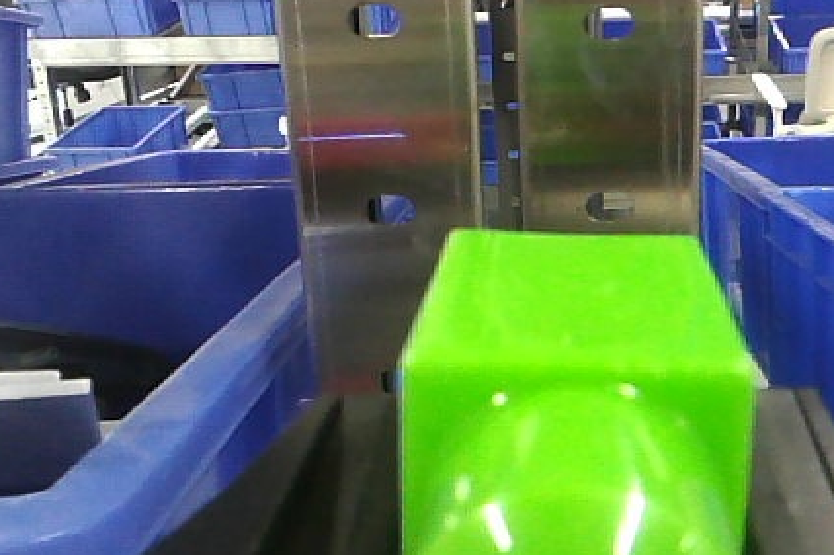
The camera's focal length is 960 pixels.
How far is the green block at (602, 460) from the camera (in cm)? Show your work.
Physical size ≈ 3.2 cm
Edges: (401, 460), (750, 460)
Size in pixels = 750 - 401 = 349 px
Distance from the camera = focal length × physical size / size in pixels = 960 × 3.2 / 349 = 8.8 cm
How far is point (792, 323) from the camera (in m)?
0.498
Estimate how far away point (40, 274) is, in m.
0.648
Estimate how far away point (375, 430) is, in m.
0.108
